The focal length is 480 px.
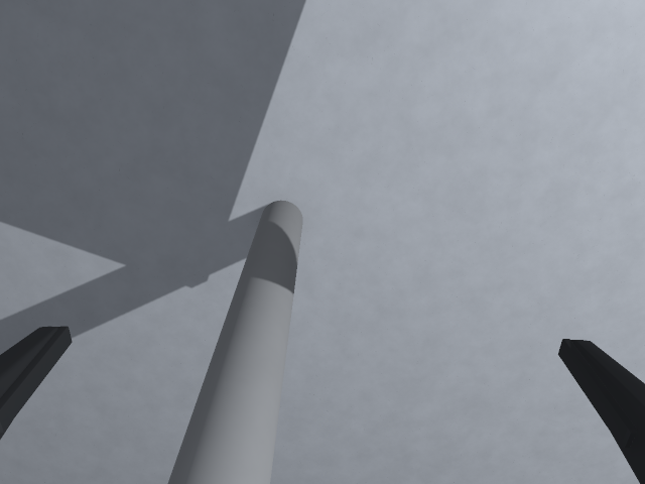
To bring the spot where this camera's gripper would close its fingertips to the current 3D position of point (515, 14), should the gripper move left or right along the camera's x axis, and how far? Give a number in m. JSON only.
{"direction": "right", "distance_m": 0.351}

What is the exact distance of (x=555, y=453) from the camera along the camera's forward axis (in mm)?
1309

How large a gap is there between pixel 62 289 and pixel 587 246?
3.894 feet

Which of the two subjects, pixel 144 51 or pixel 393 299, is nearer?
pixel 144 51

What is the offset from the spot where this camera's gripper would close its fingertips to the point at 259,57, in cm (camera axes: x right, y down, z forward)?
(-11.7, -36.7, 80.3)

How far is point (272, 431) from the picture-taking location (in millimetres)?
480

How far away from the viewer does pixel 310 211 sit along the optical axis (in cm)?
103.0

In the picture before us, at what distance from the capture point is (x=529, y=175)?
0.994m

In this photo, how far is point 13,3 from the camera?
0.872m

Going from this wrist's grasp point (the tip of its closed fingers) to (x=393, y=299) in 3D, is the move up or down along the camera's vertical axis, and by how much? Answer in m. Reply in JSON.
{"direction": "down", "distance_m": 0.114}

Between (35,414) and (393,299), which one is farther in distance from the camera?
(35,414)

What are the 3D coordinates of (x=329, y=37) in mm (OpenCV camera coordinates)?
(12, -377, 891)

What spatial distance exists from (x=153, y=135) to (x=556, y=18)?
0.793m

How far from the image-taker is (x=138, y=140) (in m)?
0.972

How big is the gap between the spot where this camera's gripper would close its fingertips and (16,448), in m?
1.574

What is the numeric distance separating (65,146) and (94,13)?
26.7 centimetres

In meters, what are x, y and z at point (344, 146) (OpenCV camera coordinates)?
(0.044, -0.192, 0.973)

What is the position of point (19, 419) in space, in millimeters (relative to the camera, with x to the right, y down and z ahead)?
(-803, 472, 1278)

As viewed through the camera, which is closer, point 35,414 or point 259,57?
point 259,57

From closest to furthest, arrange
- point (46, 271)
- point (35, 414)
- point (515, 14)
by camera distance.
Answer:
point (515, 14), point (46, 271), point (35, 414)

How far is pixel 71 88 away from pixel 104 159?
146 millimetres

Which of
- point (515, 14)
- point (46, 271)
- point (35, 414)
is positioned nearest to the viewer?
point (515, 14)

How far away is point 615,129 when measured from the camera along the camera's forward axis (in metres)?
0.954

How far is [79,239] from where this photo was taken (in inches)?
41.82

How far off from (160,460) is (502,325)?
983 mm

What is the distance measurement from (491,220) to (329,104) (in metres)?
0.425

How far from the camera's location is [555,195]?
1010mm
